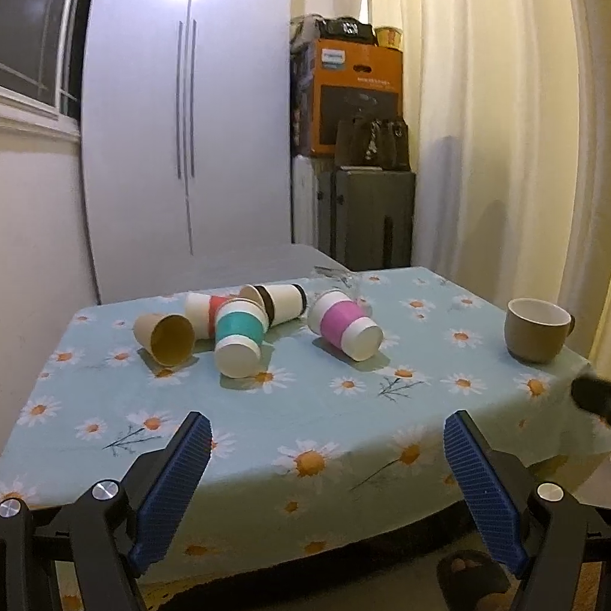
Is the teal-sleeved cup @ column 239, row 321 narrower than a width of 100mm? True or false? true
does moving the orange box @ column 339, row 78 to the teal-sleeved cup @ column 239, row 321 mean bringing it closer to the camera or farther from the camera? closer
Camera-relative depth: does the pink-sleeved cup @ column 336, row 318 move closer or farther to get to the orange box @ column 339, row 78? farther
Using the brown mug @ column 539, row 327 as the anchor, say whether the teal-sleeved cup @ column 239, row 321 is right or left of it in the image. left
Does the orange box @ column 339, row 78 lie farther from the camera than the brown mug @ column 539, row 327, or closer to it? farther
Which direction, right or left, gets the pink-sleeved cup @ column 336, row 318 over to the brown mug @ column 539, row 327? right
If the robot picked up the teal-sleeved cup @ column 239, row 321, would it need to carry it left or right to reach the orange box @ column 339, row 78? right
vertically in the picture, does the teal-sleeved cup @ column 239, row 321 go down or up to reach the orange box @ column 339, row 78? up
